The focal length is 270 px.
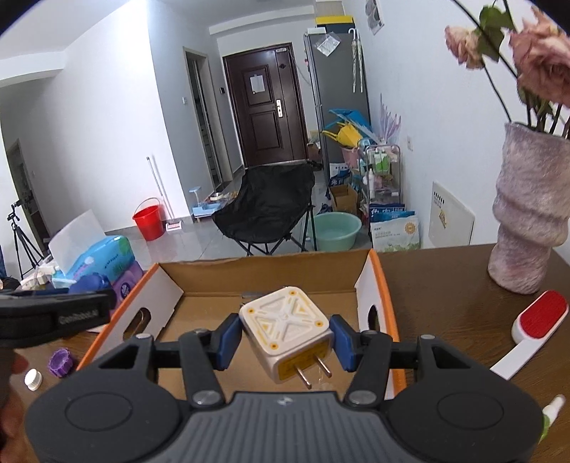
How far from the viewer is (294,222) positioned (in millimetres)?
1395

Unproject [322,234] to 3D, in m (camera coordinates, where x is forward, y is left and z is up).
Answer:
(1.903, -0.263, 0.161)

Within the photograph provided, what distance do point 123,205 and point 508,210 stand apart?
11.093 ft

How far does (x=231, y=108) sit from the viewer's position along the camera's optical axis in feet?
13.261

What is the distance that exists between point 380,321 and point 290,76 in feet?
15.081

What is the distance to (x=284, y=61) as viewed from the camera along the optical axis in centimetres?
353.1

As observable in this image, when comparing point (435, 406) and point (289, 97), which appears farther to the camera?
point (289, 97)

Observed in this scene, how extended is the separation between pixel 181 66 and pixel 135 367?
3493mm

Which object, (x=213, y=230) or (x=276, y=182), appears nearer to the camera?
(x=276, y=182)

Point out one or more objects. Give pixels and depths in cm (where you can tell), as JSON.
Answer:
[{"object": "white plug adapter", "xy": [285, 329], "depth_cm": 12.3}, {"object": "small white cap", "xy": [33, 379]}, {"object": "fuzzy pale vase", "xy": [530, 213]}, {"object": "red bucket", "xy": [149, 221], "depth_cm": 252.3}, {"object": "box floor", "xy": [208, 316], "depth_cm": 38.2}, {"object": "dark brown wooden table", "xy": [445, 284], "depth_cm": 35.3}]

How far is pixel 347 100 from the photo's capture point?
2386mm

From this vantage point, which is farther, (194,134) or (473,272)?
(194,134)

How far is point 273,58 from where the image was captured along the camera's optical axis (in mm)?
3513

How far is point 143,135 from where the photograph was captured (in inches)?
88.67

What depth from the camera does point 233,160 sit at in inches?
164.27

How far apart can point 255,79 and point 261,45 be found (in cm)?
65.1

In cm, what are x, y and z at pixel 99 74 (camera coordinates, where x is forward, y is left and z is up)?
(182.0, 204.3, 199.3)

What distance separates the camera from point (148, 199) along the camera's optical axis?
8.706 feet
